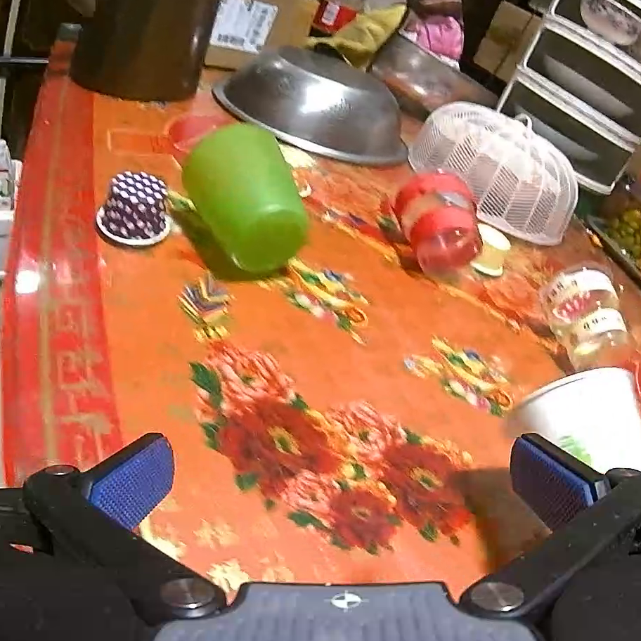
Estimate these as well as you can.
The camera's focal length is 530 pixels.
Would shifting the purple dotted cup @ (134, 207) to the right, in the camera's view, reduce its clearance from the steel colander @ (313, 105)?
=> yes
Assuming the lens faces south, is the purple dotted cup @ (134, 207) west or east of the red jar @ (440, 228)?
=> east
Starting at the camera, which would the arm touch after the shorter straight move, the green cup @ (247, 204) or the steel colander @ (313, 105)?
=> the green cup
If you rotated this photo by 180 degrees, would the steel colander @ (313, 105) be the higher of the two, compared with the purple dotted cup @ (134, 207)?
=> no
To crop this photo so the red jar @ (440, 228) stays in but the steel colander @ (313, 105) is cut off, which side should I trim from, right or left?
=> left
Cutting away the image from the top down, is the green cup @ (247, 204) gone before the steel colander @ (313, 105)?
=> no
